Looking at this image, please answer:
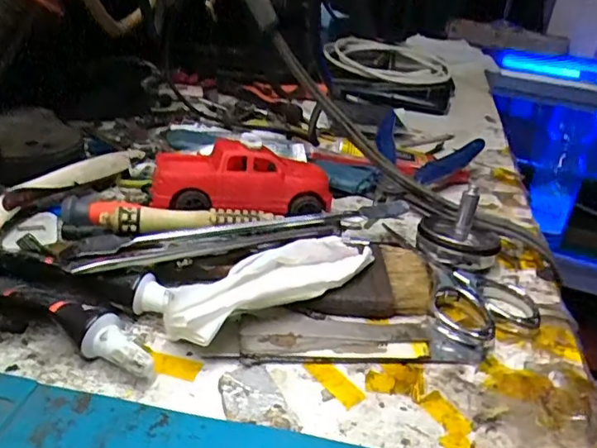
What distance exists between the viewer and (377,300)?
0.24 m

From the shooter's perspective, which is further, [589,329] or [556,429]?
[589,329]

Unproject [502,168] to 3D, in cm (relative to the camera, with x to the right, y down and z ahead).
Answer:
(15.1, -4.1, 41.3)

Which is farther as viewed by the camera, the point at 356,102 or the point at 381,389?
the point at 356,102

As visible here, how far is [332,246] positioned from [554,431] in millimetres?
116

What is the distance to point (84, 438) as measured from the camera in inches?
6.75

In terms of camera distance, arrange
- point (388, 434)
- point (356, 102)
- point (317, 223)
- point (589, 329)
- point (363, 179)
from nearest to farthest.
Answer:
point (388, 434) < point (317, 223) < point (363, 179) < point (356, 102) < point (589, 329)

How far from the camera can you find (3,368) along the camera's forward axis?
196 mm

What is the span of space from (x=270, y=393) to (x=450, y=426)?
62 millimetres

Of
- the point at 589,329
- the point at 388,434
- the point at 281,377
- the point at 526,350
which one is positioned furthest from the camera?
the point at 589,329

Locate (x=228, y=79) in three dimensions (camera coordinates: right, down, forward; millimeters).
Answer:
(-72, -148, 571)

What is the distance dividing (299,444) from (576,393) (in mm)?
106

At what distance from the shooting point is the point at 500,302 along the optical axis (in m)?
0.26

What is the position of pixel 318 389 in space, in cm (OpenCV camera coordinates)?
(0.7, 5.9, 19.8)

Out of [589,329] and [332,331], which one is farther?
[589,329]

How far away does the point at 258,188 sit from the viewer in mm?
290

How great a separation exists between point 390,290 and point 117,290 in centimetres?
11.4

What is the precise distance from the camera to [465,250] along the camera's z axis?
0.873 ft

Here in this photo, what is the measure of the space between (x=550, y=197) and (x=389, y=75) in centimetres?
65.2

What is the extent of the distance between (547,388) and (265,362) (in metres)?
0.10

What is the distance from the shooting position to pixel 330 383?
202mm

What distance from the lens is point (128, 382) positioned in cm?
19.5

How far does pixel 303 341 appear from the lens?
0.21 metres
